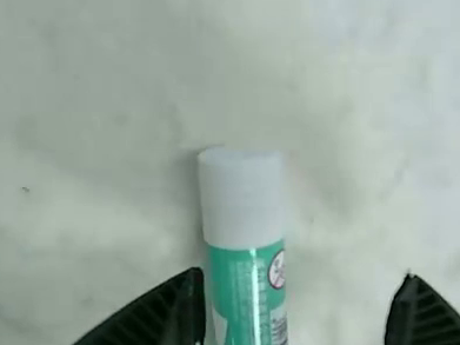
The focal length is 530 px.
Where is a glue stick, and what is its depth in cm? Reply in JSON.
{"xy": [239, 181], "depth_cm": 12.6}
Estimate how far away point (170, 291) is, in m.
0.127
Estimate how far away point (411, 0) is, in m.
0.127
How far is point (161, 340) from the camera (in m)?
0.108
